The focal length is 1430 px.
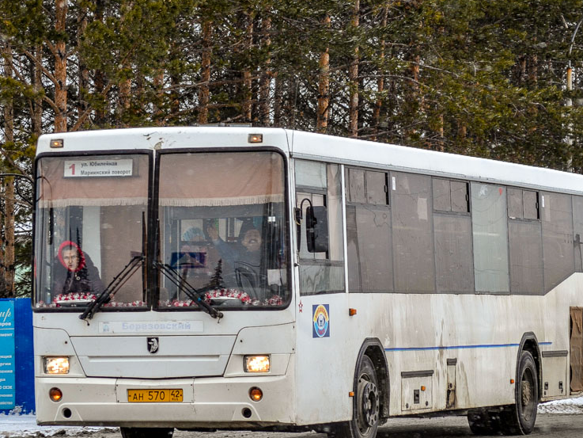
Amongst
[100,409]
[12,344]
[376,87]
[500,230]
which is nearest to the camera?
[100,409]

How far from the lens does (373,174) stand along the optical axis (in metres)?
15.0

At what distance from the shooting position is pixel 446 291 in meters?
16.5

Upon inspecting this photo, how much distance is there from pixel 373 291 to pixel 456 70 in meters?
16.3

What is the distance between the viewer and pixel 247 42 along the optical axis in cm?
2895

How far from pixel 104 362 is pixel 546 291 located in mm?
8089

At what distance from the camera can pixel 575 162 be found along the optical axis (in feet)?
108

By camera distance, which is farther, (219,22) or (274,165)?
(219,22)

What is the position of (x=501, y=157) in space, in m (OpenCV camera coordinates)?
(4.87, -1.43, 33.36)

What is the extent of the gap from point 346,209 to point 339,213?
7.3 inches

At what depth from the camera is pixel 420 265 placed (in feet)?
52.2

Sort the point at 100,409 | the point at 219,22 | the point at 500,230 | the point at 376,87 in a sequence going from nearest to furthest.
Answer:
the point at 100,409 → the point at 500,230 → the point at 219,22 → the point at 376,87

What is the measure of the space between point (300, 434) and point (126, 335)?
235 inches

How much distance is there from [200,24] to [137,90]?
2.12m

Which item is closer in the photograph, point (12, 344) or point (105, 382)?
point (105, 382)

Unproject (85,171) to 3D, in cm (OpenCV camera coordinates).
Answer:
(-193, -44, 1343)

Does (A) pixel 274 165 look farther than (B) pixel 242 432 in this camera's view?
No

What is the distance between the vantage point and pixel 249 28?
29.6 m

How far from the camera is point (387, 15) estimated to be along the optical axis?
3314 cm

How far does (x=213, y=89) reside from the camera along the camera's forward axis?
102 feet

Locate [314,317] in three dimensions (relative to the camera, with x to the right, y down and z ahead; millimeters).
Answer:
(214, 914, 13373)

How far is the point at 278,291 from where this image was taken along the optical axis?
1296cm

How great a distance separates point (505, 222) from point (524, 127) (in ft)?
45.9
